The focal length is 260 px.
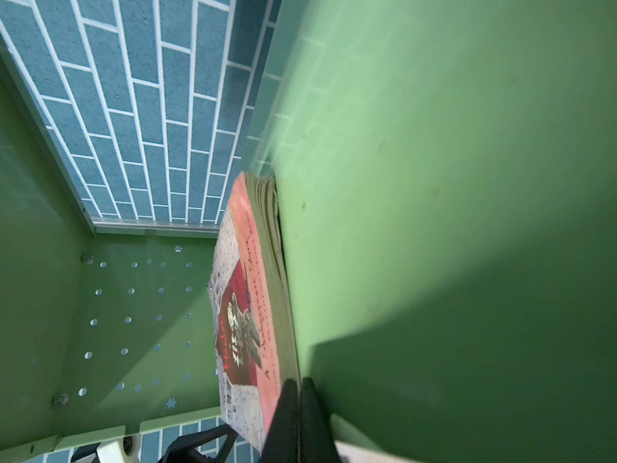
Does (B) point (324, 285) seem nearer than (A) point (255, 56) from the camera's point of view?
Yes

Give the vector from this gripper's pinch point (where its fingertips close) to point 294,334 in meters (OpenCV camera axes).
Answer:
(0.000, -0.014, 0.015)

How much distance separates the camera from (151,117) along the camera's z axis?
426 mm

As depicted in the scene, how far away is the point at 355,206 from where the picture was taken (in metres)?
0.066

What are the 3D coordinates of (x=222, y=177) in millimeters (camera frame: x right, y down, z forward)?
(-198, -114, 597)

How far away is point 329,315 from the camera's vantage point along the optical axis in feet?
0.274

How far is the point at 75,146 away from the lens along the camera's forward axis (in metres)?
0.450

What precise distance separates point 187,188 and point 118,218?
23.6 cm

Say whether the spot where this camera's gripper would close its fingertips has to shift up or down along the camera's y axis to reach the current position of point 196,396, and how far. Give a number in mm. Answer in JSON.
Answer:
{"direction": "down", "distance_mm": 106}

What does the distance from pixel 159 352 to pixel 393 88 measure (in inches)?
12.31

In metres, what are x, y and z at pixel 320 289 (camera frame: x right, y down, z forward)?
(0.004, 0.019, 0.089)

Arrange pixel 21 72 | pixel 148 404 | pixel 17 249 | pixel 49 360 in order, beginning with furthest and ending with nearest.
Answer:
pixel 21 72
pixel 148 404
pixel 49 360
pixel 17 249

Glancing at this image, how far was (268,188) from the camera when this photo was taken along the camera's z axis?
0.129 metres

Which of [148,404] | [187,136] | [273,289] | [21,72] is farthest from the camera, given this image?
[187,136]

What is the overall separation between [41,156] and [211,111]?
287 millimetres

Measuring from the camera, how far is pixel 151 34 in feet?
1.071

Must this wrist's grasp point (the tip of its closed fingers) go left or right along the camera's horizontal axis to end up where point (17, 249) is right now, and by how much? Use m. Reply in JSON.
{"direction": "left", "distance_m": 0.201}

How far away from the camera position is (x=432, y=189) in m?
0.049

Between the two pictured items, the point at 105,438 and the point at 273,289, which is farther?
the point at 105,438

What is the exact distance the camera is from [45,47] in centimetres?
31.7

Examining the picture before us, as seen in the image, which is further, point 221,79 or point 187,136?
point 187,136

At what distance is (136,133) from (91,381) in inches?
14.83

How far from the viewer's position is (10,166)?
162 mm

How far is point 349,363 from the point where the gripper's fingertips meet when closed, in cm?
3.2

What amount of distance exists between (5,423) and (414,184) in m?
0.279

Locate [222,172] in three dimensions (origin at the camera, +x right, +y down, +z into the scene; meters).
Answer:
(-0.194, -0.122, 0.582)

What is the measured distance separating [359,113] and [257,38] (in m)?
0.367
